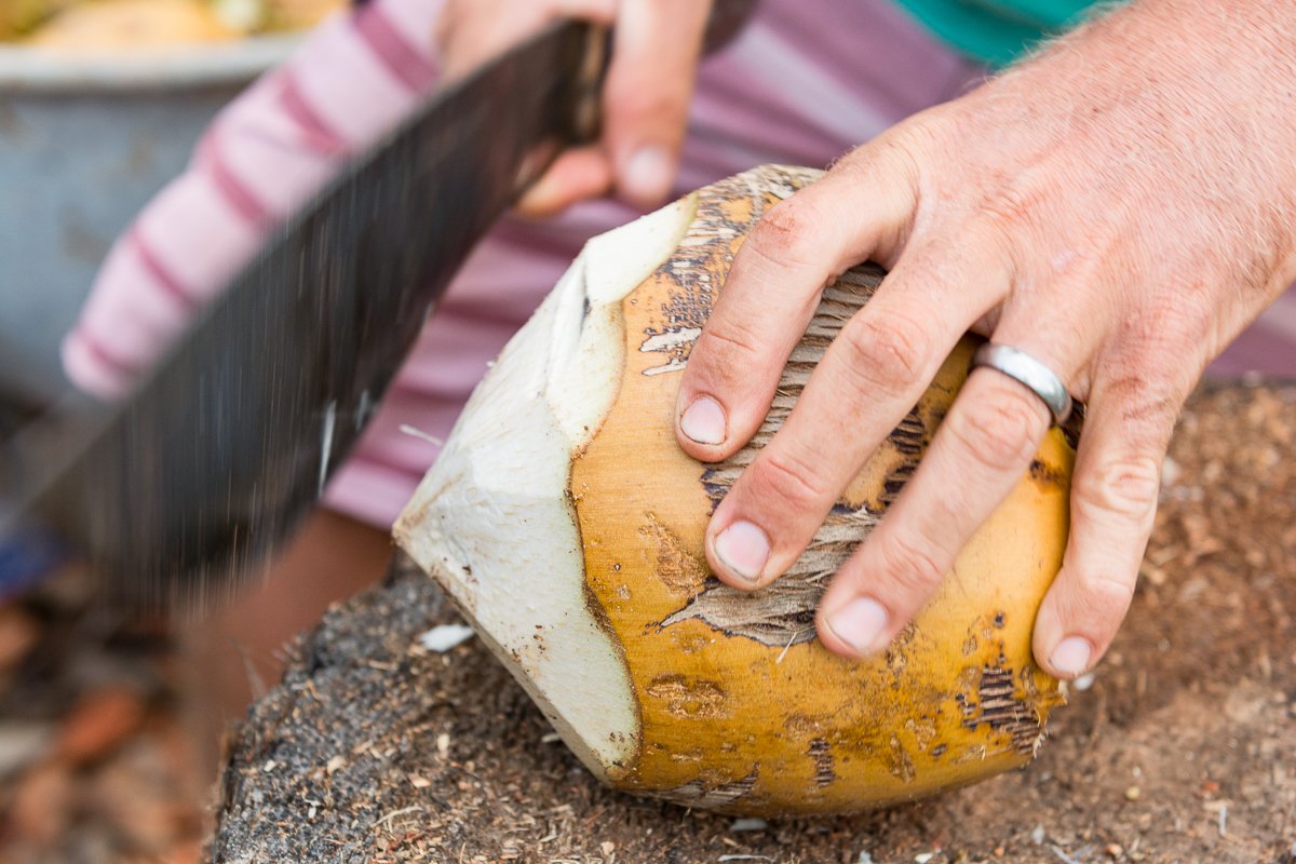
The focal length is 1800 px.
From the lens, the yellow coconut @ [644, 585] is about sixteen inches away.
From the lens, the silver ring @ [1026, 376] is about sixteen inches away.
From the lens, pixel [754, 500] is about sixteen inches away.
